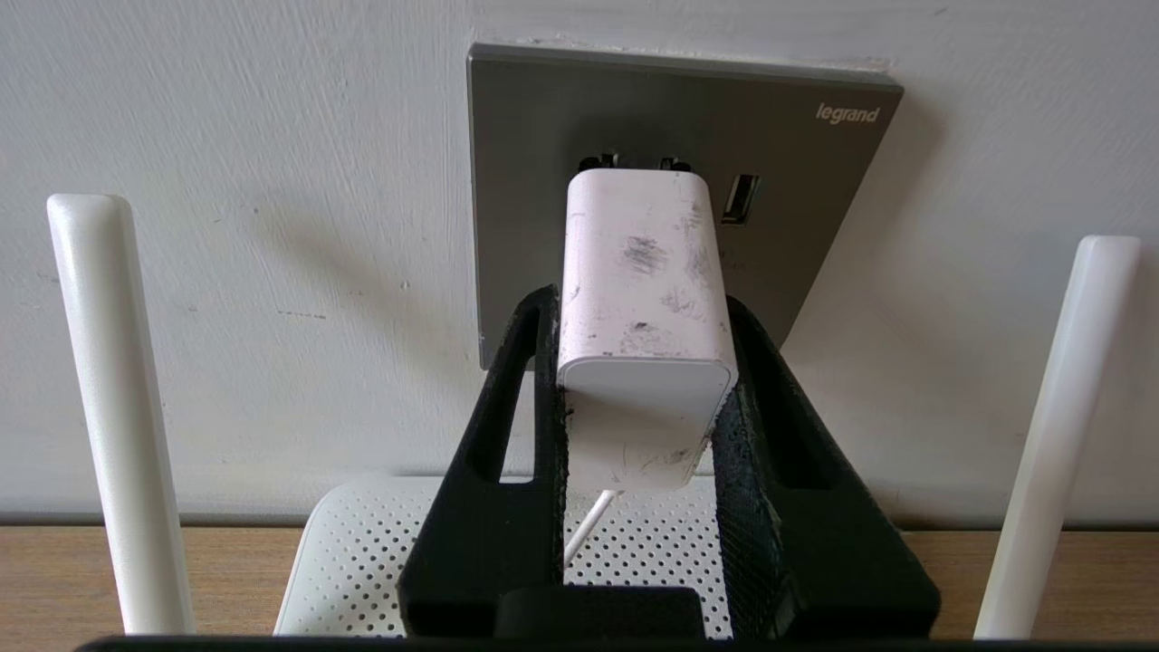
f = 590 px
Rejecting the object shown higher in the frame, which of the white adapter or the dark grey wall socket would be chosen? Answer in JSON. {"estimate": "the white adapter"}
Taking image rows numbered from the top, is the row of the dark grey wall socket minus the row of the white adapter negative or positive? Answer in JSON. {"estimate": "negative"}
